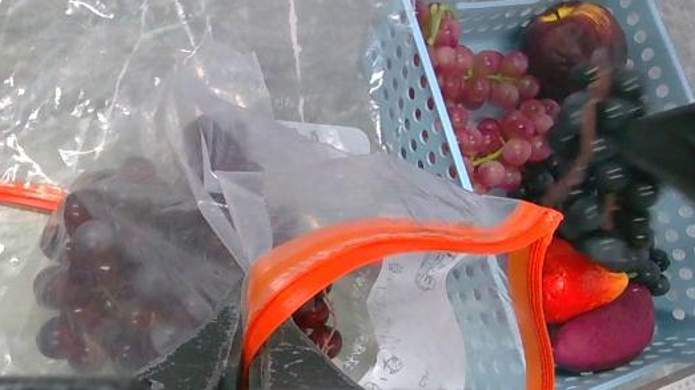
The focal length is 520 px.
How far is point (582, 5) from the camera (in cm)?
37.3
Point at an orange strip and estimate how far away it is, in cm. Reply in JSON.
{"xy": [19, 193], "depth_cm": 30.6}
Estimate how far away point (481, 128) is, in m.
0.38
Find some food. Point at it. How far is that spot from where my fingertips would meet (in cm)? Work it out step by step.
Where the fingertips would meet: pixel (283, 295), depth ≈ 14.9 cm
Food: pixel (605, 338), depth ≈ 34.0 cm
Forward = object depth - fingertip depth = 34.0 - 14.9 = 19.1 cm
Right of the fingertips ≈ 21.3 cm
Down from the fingertips ≈ 5.3 cm
Distance = sqrt(forward^2 + right^2 + down^2) = sqrt(19.1^2 + 21.3^2 + 5.3^2) = 29.1 cm
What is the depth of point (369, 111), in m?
0.39
